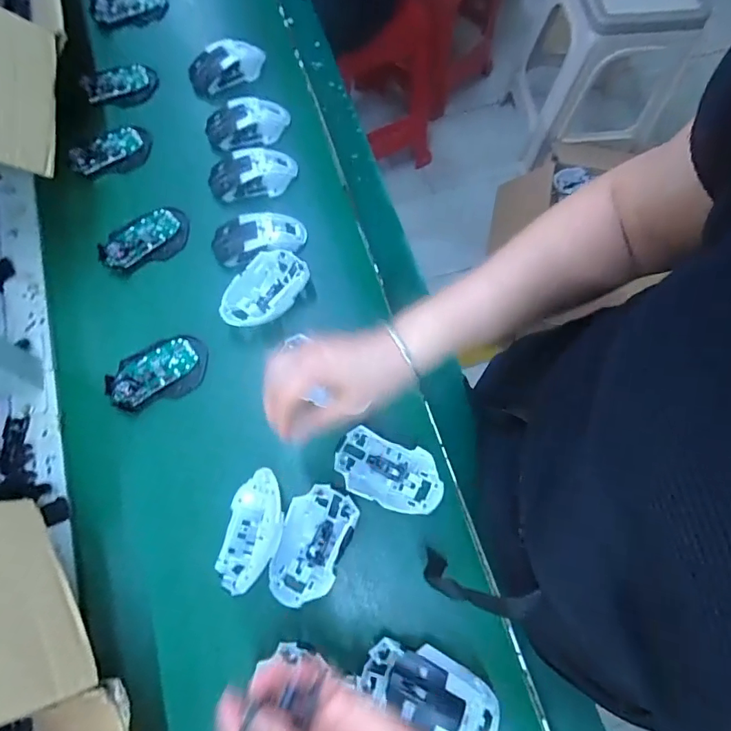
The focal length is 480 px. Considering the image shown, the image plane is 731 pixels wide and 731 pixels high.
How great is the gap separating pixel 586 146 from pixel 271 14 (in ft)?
3.600

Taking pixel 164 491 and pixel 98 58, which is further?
pixel 98 58

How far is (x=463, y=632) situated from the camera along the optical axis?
1.588 ft

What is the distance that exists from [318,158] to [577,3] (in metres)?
1.061

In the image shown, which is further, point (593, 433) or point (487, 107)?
point (487, 107)

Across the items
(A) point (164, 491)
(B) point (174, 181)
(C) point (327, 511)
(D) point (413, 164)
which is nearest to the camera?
(C) point (327, 511)

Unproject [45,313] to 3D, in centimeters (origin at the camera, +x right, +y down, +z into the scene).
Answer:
(-39.6, -6.4, 59.8)

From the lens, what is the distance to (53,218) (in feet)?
2.090

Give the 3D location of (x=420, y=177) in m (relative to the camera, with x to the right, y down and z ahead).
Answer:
(0.189, -0.643, 1.650)

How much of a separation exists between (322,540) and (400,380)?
8.92 inches

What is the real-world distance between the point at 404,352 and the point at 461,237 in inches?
60.07

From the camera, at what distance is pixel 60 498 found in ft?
1.701

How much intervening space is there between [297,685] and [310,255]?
0.466 metres

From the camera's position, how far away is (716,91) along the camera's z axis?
22.4cm

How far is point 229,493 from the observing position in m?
0.586

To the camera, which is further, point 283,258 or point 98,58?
point 98,58

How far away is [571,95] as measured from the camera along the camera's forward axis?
1335 millimetres

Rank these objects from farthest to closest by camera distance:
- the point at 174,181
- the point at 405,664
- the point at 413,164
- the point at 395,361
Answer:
the point at 413,164
the point at 174,181
the point at 405,664
the point at 395,361

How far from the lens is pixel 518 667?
1.552 ft

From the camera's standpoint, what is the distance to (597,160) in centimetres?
148.9

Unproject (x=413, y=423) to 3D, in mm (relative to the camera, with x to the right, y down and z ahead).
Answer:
(55, 67, 559)

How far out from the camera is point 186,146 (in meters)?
0.702

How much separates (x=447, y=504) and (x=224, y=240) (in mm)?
414
